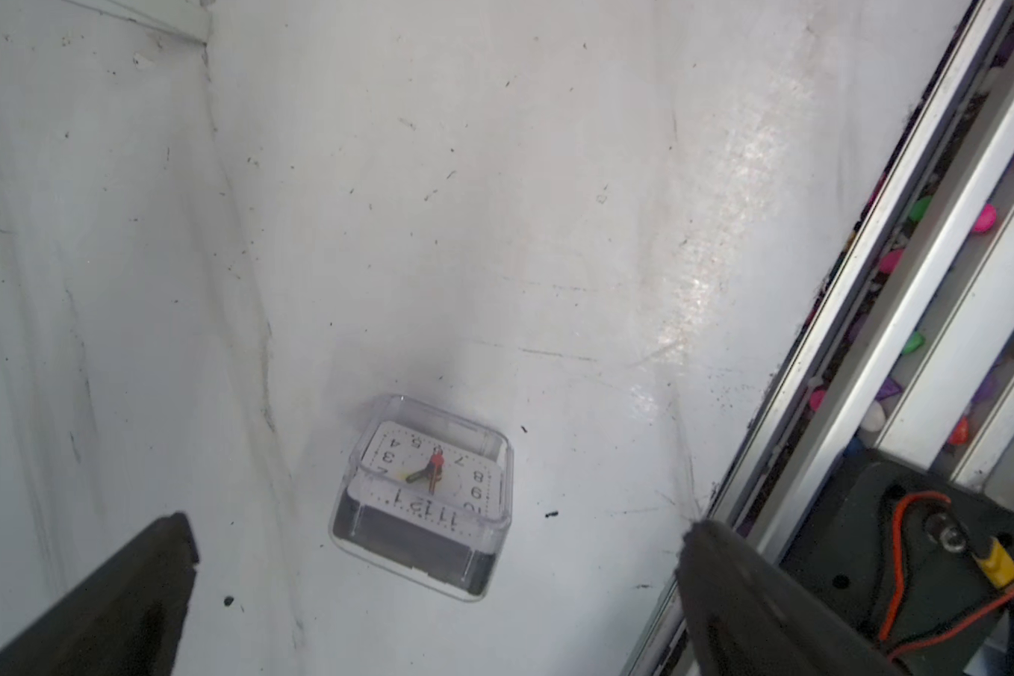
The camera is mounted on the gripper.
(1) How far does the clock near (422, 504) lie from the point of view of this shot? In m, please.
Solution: 0.175 metres
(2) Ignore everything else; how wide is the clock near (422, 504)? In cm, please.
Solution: 5.9 centimetres
